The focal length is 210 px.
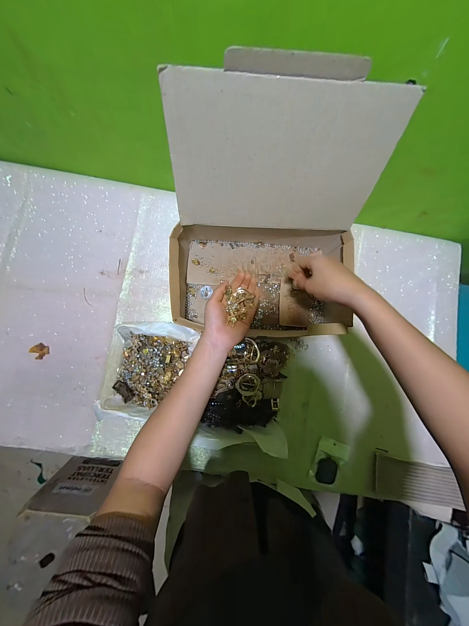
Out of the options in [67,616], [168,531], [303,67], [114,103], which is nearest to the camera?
[67,616]

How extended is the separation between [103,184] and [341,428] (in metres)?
0.767

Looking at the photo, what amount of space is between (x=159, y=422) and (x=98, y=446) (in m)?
0.274

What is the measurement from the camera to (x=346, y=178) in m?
0.333

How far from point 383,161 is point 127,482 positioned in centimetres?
53.8

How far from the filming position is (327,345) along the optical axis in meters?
0.482

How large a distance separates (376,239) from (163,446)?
23.55 inches

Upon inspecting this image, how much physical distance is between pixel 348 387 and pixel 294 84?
20.51 inches

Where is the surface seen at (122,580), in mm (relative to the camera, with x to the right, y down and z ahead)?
(-91, 219, 176)

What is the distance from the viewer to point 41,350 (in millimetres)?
455

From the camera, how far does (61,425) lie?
443mm

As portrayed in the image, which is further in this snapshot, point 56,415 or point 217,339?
point 56,415

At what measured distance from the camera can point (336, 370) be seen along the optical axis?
48.1 centimetres

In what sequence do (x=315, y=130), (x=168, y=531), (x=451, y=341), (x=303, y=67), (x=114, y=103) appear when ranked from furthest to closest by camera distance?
(x=451, y=341)
(x=168, y=531)
(x=114, y=103)
(x=315, y=130)
(x=303, y=67)

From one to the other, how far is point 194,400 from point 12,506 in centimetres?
152.0

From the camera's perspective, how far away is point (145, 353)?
418 millimetres

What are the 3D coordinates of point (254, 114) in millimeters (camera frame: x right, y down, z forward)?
(26, -254, 276)

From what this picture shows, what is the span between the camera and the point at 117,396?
1.369ft

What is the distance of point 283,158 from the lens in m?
0.313

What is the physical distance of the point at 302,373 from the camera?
18.91 inches

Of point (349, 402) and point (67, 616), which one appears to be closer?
point (67, 616)

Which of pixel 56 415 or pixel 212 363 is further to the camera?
pixel 56 415

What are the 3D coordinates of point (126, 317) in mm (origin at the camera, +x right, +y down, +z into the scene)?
(-237, 11, 471)
